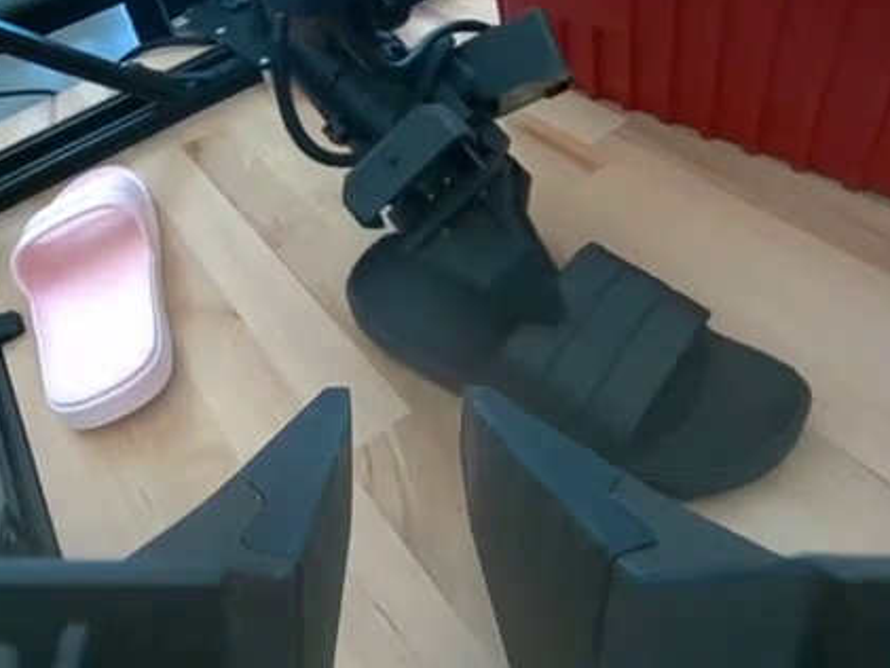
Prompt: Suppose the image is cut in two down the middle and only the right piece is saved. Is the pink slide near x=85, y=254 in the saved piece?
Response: no

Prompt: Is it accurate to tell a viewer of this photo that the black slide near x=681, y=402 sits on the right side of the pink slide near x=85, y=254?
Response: yes

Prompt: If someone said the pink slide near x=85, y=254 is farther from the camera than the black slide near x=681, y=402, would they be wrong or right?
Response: right

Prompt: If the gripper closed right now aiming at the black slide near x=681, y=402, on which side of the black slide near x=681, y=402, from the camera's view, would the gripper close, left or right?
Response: left

